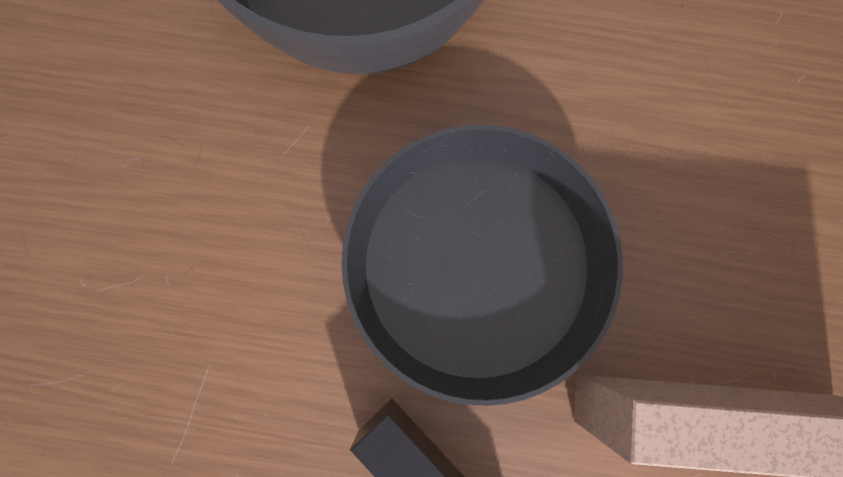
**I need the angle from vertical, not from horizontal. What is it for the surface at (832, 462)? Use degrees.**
90°

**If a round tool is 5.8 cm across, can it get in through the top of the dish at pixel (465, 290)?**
yes

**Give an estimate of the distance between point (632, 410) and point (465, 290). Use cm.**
9.0 cm

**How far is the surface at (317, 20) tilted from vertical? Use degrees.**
90°

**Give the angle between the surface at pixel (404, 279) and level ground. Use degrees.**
0°

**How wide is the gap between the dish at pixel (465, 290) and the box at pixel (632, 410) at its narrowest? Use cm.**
0.9 cm

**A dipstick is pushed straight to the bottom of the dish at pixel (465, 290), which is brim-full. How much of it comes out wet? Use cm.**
2.3 cm

